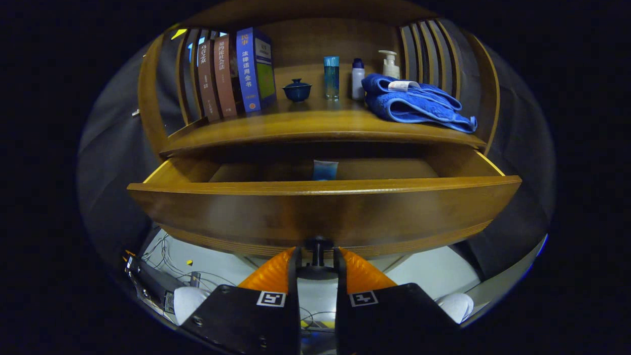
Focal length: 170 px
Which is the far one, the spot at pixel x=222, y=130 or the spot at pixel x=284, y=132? The spot at pixel x=222, y=130.
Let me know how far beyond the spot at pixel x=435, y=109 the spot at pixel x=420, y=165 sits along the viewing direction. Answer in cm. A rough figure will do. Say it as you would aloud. Nine centimetres.
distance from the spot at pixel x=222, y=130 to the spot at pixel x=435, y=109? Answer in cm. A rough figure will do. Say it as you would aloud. Thirty-two centimetres.
